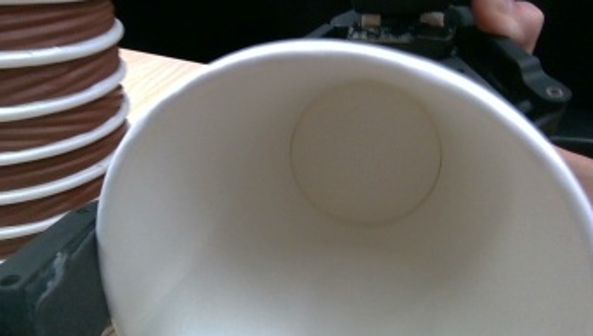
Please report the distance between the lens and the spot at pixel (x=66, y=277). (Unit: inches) 2.2 in
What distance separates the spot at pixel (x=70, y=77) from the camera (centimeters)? 11.3 cm
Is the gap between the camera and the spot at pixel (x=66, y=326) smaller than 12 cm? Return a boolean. true
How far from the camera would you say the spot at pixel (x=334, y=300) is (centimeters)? 9.3 cm
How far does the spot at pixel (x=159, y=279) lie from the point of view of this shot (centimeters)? 7.4 cm
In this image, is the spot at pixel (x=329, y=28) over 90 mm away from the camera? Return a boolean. true
